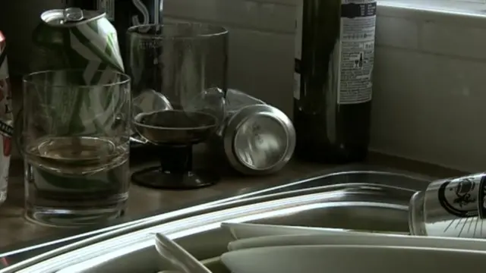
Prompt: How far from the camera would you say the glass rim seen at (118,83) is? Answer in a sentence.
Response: The glass rim seen at (118,83) lies at roughly 1014 mm from the camera.

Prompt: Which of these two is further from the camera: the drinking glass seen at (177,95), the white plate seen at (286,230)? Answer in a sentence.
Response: Ranking the drinking glass seen at (177,95) and the white plate seen at (286,230) by depth, the farther comes out as the drinking glass.

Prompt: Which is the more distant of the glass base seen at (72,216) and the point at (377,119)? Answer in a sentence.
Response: Checking the glass base seen at (72,216) against the point at (377,119), the farther from the camera turns out to be the point at (377,119).

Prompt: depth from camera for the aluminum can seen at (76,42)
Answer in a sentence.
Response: Looking through the camera, the aluminum can seen at (76,42) is about 1091 mm away.

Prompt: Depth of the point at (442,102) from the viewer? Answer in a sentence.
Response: From where the picture was taken, the point at (442,102) is about 1173 mm away.

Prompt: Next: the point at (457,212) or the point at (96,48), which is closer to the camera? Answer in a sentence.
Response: Comparing how far the point at (457,212) and the point at (96,48) are from the camera, the nearer is the point at (457,212).

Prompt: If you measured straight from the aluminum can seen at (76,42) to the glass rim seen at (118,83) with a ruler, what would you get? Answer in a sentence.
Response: Taking depth into account, the aluminum can seen at (76,42) and the glass rim seen at (118,83) are 93 mm apart.

